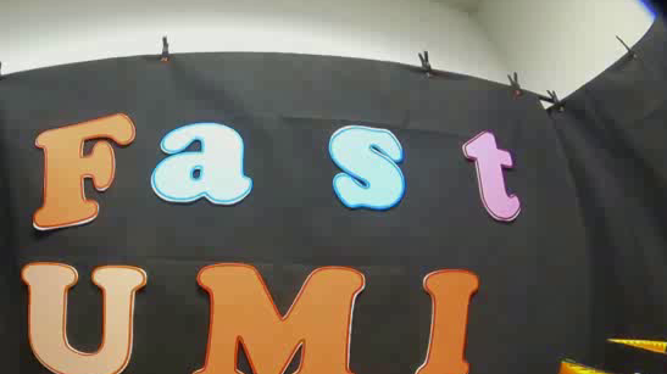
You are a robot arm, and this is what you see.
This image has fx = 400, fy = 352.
What's the camera depth reading for the surface at (262, 247)?
(A) 31.6 inches
(B) 58.1 inches
Answer:
A
depth from camera for the surface at (218, 16)
(A) 327.4 inches
(B) 100.1 inches
(C) 55.4 inches
(D) 181.1 inches
Answer:
C
please estimate depth for the surface at (42, 182)
(A) 15.8 inches
(B) 4.1 inches
(C) 8.0 inches
(D) 31.2 inches
Answer:
D
Quick sanity check: the surface at (38, 239) more than 20 inches out from the camera?
(A) No
(B) Yes
Answer:
B
please estimate depth for the surface at (461, 133)
(A) 155.8 inches
(B) 308.3 inches
(C) 39.8 inches
(D) 78.7 inches
Answer:
C
